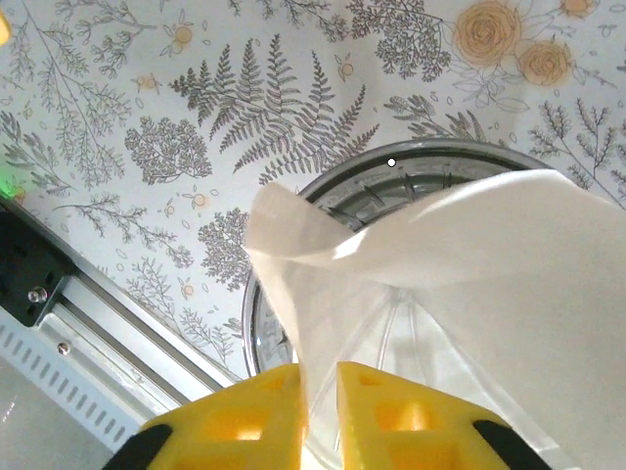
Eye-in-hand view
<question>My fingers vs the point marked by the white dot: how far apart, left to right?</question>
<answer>Probably 1.9 centimeters to the right.</answer>
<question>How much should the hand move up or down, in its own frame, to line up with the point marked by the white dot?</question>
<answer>4.7 centimeters up in the tool frame.</answer>
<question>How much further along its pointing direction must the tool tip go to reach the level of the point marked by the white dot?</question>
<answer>Looks like 2.8 centimeters.</answer>
